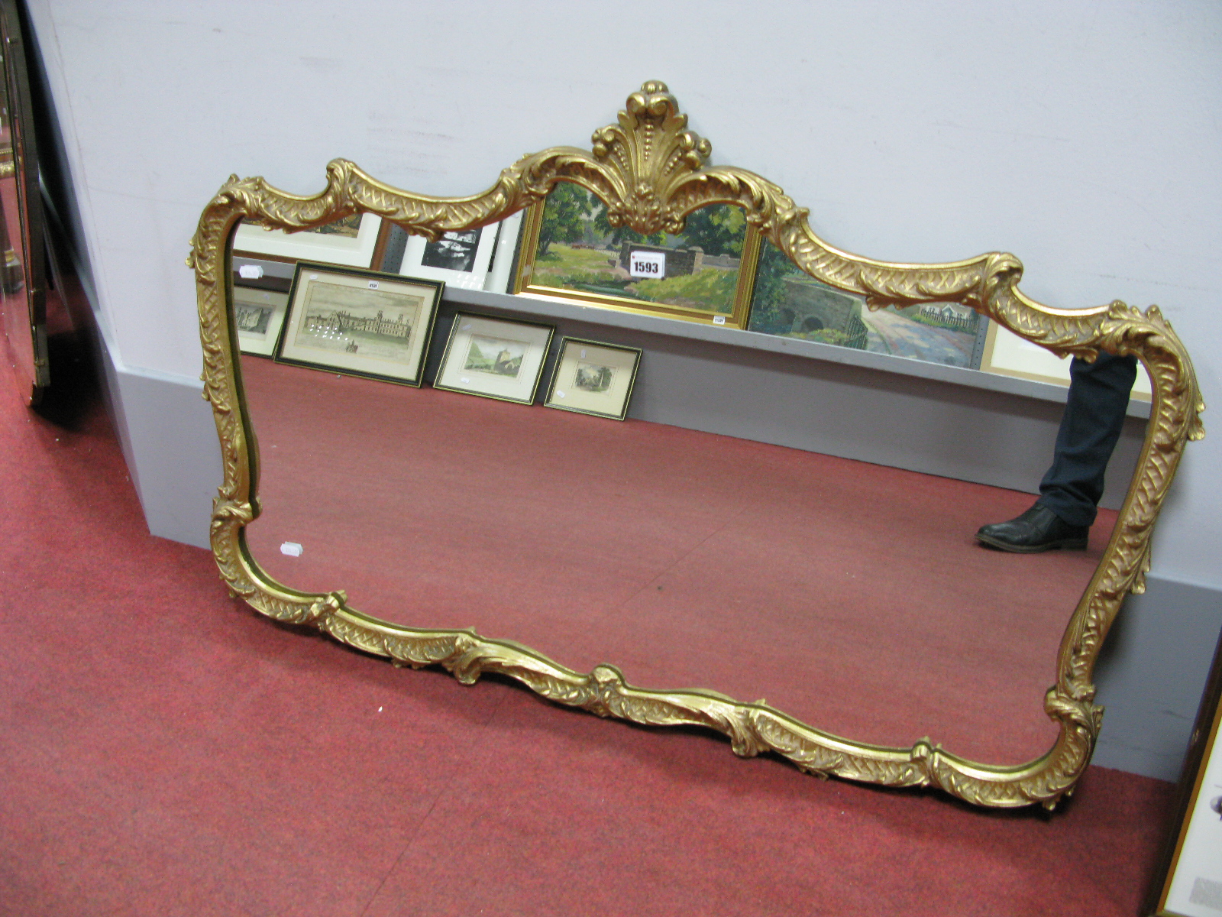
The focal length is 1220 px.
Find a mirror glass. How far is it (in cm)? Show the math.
Location: (671, 553)
Edges: (262, 461), (1056, 645)
Size in pixels = √((1056 - 262)² + (645 - 461)²) = 815 px
Physical size ≈ 95.1 cm
Distance = focal length × physical size / size in pixels = 1220 × 95.1 / 815 = 142.4 cm
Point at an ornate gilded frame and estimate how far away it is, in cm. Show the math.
Location: (664, 199)
Edges: (202, 295), (1148, 559)
Size in pixels = √((1148 - 202)² + (559 - 295)²) = 982 px
Physical size ≈ 106.6 cm
Distance = focal length × physical size / size in pixels = 1220 × 106.6 / 982 = 132.4 cm
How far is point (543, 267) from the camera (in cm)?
135.5
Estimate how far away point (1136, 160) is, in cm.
120.4
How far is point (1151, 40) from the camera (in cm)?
116.9
